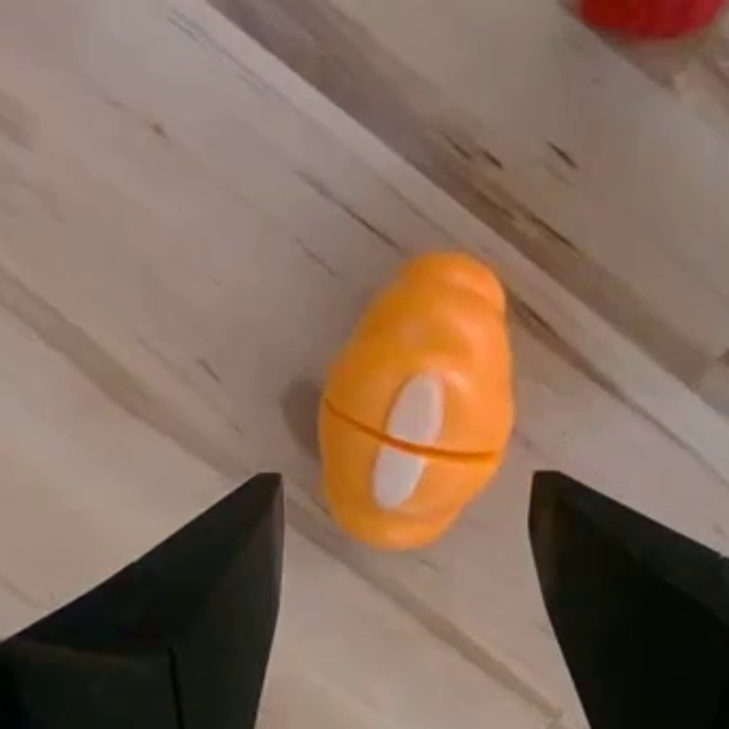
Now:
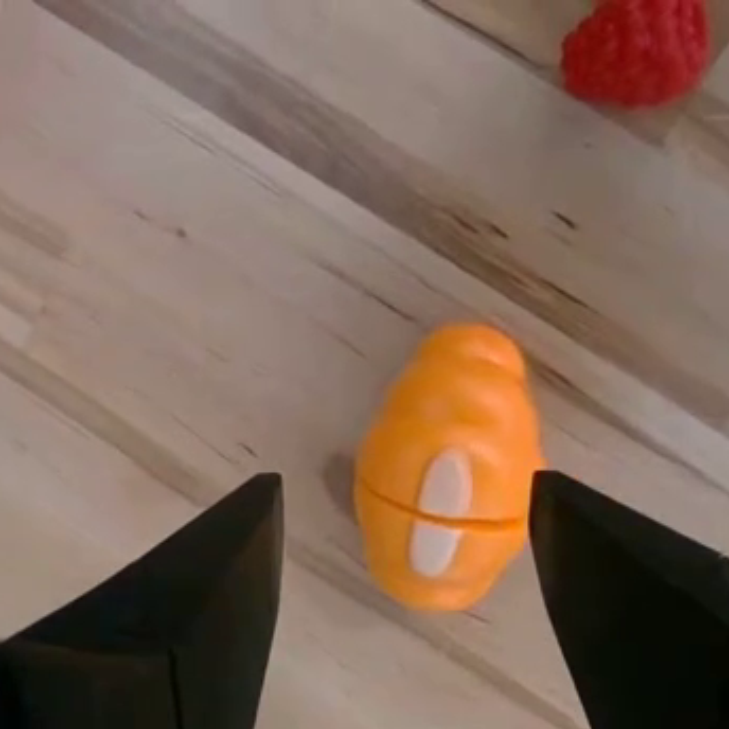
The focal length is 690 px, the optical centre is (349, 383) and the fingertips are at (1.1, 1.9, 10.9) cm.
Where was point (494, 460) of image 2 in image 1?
[469, 392]
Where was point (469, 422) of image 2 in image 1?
[446, 351]
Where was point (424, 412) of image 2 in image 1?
[400, 337]
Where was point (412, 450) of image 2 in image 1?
[384, 374]
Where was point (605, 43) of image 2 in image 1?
out of view
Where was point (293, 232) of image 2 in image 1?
[278, 138]
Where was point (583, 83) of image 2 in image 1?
[599, 9]
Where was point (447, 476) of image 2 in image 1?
[419, 403]
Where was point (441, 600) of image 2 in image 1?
[396, 535]
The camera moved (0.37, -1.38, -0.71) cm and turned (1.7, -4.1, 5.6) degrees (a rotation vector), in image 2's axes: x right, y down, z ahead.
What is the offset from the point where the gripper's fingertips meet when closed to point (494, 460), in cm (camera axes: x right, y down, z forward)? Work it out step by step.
Same point in image 1: (469, 392)
Lens distortion: small
With the camera's turn undone = (469, 392) rotated by (-1.7, 4.1, -5.6) degrees = (522, 398)
Shift in y = 398 - 460 = -62 px
Pixels from centre = 398 - 383 = 15 px
Depth = (focal length * move down - pixels from centre * move ahead) / shift = (690 * (-1.38) - 15 * (-0.71)) / (-62) = (-952.2 - (-10.65)) / (-62) = -941.55 / (-62) = 15.2 cm
Right of the camera = (x - centre x) * depth / focal length = (494 - 349) * 15.2 / 690 = 3.2 cm
Down from the camera = (y - centre y) * depth / focal length = (460 - 383) * 15.2 / 690 = 1.7 cm
Offset = (right, down, depth) - fingertips = (3.2, 1.7, 15.2) - (1.1, 1.9, 10.9) = (2.1, -0.2, 4.3) cm
If I closed now, would that point be between the fingertips? no
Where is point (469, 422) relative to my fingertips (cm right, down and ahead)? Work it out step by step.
Same point in image 1: (446, 351)
Lens distortion: small
With the camera's turn undone = (446, 351) rotated by (-1.7, 4.1, -5.6) degrees = (494, 359)
Shift in y = 359 - 422 = -63 px
Pixels from centre = 359 - 383 = -24 px
Depth = (focal length * move down - pixels from centre * move ahead) / shift = (690 * (-1.38) - (-24) * (-0.71)) / (-63) = (-952.2 - 17.04) / (-63) = -969.24 / (-63) = 15.4 cm
Right of the camera = (x - centre x) * depth / focal length = (469 - 349) * 15.4 / 690 = 2.7 cm
Down from the camera = (y - centre y) * depth / focal length = (422 - 383) * 15.4 / 690 = 0.9 cm
Offset = (right, down, depth) - fingertips = (2.7, 0.9, 15.4) - (1.1, 1.9, 10.9) = (1.6, -1.0, 4.5) cm
If I closed now, would that point be between the fingertips? no
